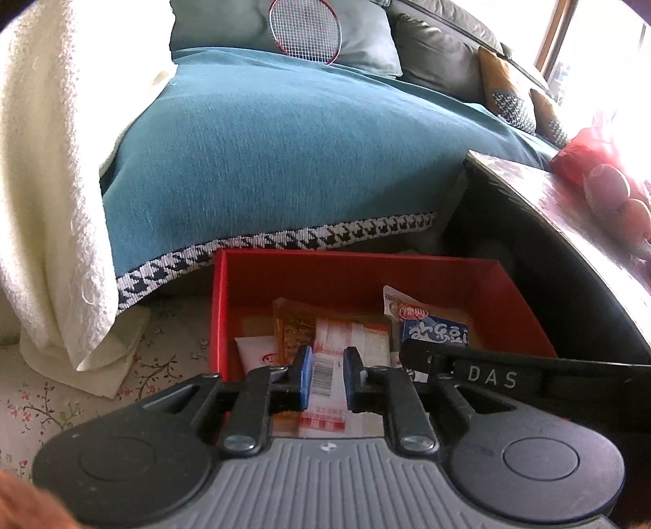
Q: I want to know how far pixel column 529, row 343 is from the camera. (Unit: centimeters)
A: 24.2
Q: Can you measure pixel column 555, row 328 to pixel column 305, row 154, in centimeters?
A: 30.3
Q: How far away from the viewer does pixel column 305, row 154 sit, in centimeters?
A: 21.1
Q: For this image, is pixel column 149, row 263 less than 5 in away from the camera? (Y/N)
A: N
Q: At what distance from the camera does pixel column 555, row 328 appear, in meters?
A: 0.257
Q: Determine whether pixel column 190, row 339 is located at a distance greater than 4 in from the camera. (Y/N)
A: Y
